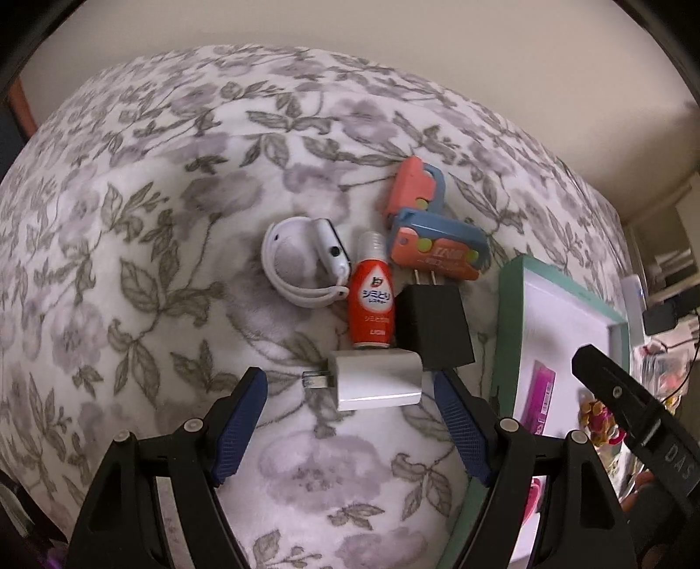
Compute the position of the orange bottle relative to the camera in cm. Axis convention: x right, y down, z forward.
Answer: (1.3, -0.1, 15.6)
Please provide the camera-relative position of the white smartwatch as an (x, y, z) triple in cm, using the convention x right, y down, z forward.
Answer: (-1.7, -4.1, 15.1)
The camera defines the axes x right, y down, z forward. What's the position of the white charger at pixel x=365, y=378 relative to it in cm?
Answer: (0.8, 3.6, 12.1)
